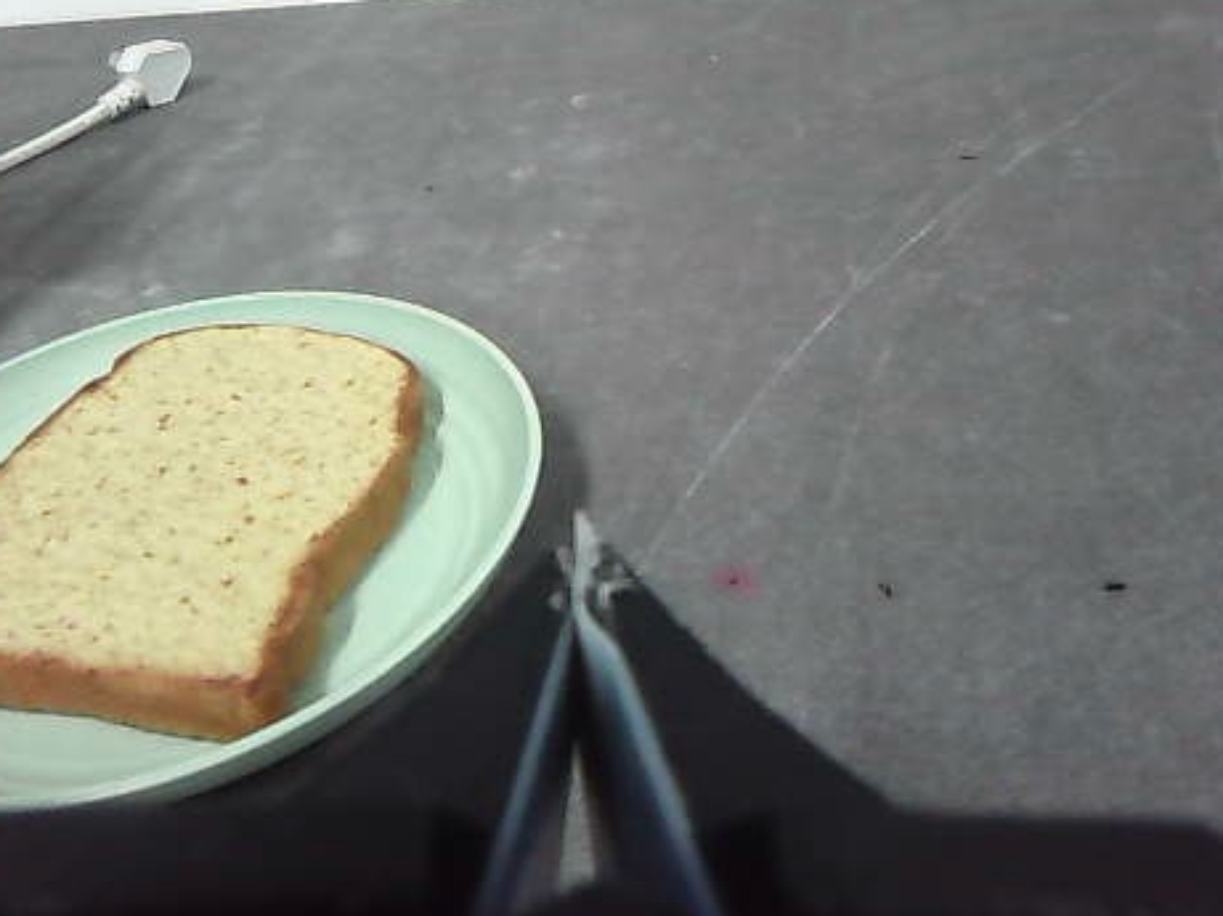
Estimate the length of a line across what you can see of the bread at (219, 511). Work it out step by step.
Physical span ≈ 13.9 cm
Endpoints: (19, 707), (385, 349)
Span in pixels = √((385 - 19)² + (707 - 349)²) = 512 px
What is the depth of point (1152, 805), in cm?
23.5
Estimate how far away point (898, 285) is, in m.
0.404
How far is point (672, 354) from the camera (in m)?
0.386
